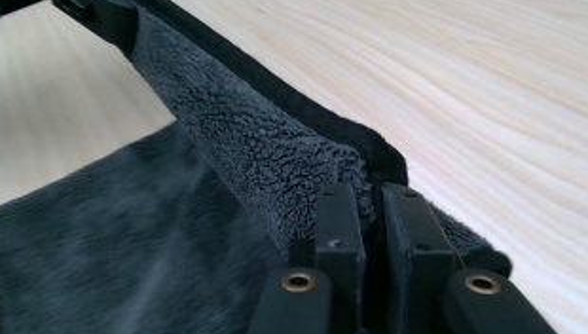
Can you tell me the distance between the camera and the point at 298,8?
1.197ft

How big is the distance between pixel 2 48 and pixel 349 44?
0.337 m

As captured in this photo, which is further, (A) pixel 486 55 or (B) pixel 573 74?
(A) pixel 486 55

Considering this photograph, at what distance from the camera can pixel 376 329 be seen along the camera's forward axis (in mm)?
83

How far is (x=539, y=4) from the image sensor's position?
0.988ft

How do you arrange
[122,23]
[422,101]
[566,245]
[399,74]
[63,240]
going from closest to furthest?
[566,245] → [122,23] → [63,240] → [422,101] → [399,74]

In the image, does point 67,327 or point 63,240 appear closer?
point 67,327

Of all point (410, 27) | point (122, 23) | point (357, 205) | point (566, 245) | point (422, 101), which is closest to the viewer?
point (357, 205)

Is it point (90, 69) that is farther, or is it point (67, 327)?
point (90, 69)

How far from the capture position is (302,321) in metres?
0.059

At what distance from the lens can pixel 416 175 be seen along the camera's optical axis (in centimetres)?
21.3

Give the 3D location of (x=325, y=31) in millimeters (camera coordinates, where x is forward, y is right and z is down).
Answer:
(330, 26, -107)

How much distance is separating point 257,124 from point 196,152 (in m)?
0.123

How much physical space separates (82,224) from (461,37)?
0.272 metres

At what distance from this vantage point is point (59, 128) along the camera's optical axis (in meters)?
0.306

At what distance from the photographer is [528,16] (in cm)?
29.4

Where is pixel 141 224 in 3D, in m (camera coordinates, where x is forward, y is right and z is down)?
(0.220, -0.079, 0.030)

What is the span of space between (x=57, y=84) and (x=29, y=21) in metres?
0.157

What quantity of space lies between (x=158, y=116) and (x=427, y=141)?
18.0 centimetres

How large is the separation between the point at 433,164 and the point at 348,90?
8.5 centimetres

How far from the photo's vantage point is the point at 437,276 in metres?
0.071

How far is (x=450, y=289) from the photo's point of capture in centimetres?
6.6

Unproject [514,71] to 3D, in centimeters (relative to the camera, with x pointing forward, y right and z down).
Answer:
(25.4, 14.1, -6.1)
